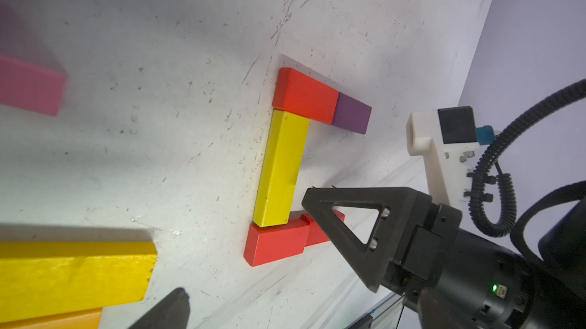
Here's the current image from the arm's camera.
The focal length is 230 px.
Does the direction the gripper faces take it within 3 centimeters of the red block located at (276, 242)? (Y/N) Answer: N.
Forward gap along the tool axis between gripper tips and the orange block located at (303, 97)? Answer: 12.5 centimeters.
The gripper needs to line up with the dark purple block located at (351, 111); what side-to-side move does that take? Answer: 4.5 centimeters to the right.
According to the camera on the gripper, do we move up or down to point at the yellow block located at (288, 134)? Answer: Up.
how much do we shift the wrist sideways to center the fingers on the yellow block located at (288, 134) Answer: 1.4 centimeters to the left.
Could you work out how far sideways the hand has to go to line up with the orange block located at (303, 97)? Answer: 0.2 centimeters to the left.
The orange block located at (303, 97): how far above or below the gripper axis, as the wrist camera sees it? Answer: 5.4 centimeters up.
My camera shows the dark purple block located at (351, 111); should I move up or down in this frame to point straight at it? Answer: Up.
